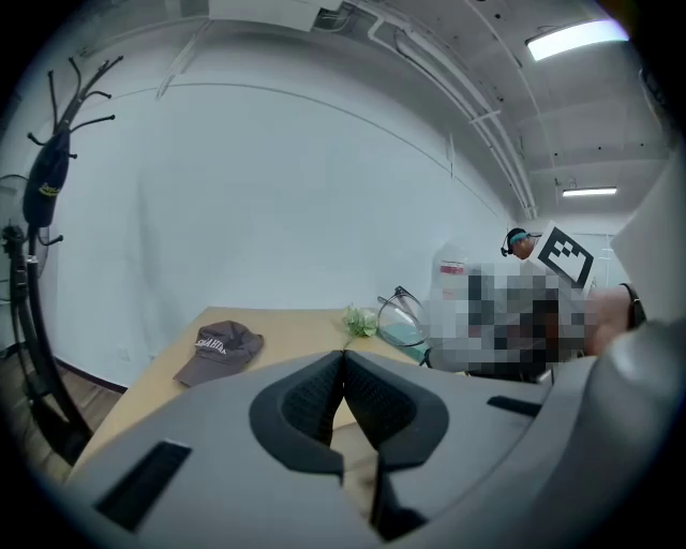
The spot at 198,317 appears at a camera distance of 23.5 inches.
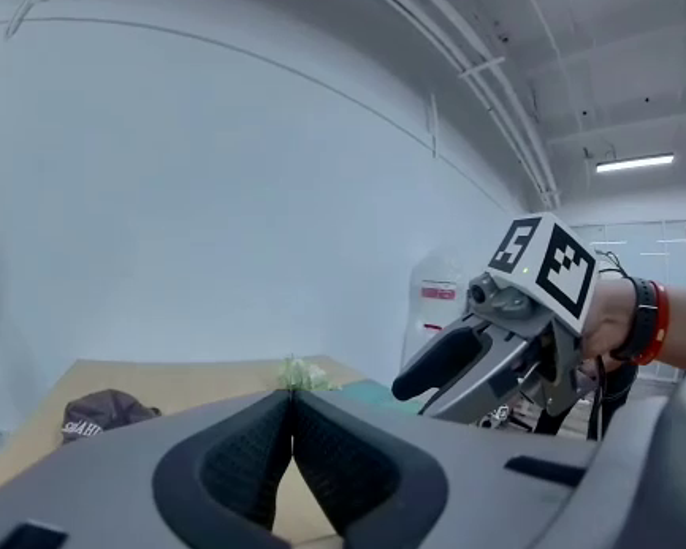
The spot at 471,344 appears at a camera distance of 9.2 inches.
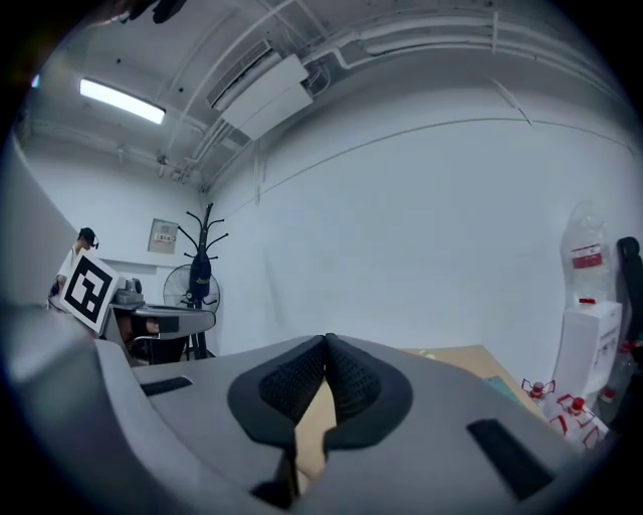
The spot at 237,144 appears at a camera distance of 85.4 inches.
